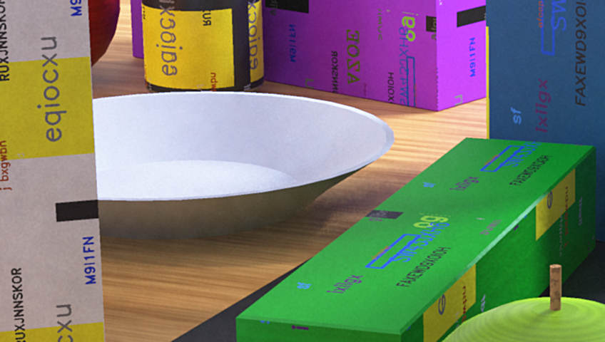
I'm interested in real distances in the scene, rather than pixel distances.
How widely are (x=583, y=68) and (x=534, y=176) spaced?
0.198 ft

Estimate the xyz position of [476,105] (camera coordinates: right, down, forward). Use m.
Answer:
(0.075, -0.028, 0.995)

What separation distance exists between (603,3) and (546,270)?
10.0 cm

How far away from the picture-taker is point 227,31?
1.001 metres

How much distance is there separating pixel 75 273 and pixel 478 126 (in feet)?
1.404

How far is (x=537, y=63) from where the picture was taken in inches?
31.42

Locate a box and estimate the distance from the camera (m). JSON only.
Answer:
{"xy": [442, 249], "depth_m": 0.664}

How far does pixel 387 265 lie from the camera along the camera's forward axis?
65.0 cm

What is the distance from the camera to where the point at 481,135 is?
3.098 feet

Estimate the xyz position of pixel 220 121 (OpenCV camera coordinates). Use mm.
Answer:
(-33, -20, 915)

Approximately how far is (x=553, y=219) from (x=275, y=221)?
0.130 meters

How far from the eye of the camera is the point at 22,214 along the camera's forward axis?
54.6cm

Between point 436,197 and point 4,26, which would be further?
point 436,197

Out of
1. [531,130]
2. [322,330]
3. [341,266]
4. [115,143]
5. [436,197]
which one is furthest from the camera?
[115,143]

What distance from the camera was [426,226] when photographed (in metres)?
0.687

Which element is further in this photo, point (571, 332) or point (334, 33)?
point (334, 33)

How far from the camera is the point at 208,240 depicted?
2.651 feet

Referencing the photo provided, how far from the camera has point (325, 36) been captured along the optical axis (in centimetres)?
102.0
